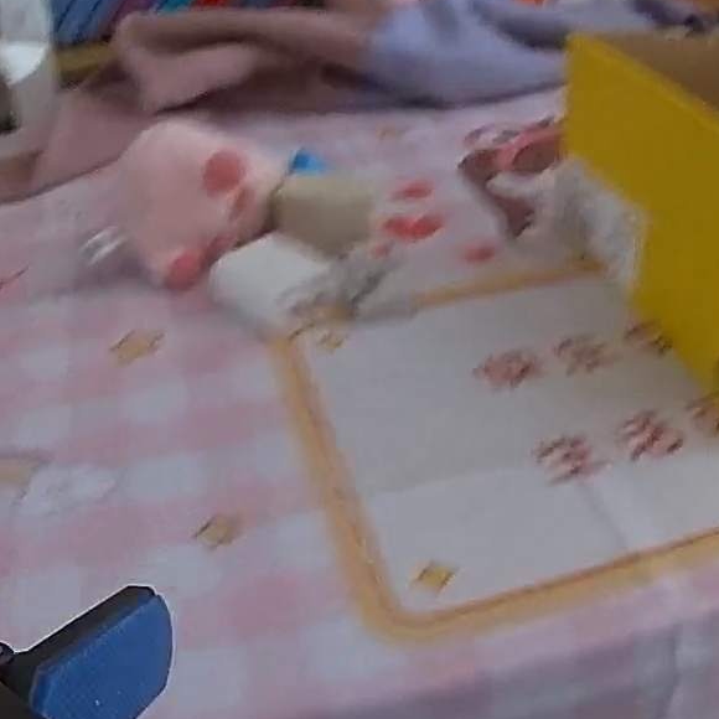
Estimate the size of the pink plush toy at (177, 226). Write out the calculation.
Actual span ≈ 8.4 cm
Edge pixels: (157, 280), (215, 131)
Span in the image = √((215 − 157)² + (280 − 131)²) = 160 px
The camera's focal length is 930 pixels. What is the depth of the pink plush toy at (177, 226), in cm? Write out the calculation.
Depth = focal length × actual span ÷ span in the image = 930 × 8.4 ÷ 160 = 48.8 cm
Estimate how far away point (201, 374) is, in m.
0.423
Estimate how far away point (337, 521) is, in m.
0.348
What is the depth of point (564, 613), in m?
0.312
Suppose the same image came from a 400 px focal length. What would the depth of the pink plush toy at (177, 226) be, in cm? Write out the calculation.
Depth = focal length × actual span ÷ span in the image = 400 × 8.4 ÷ 160 = 21.0 cm
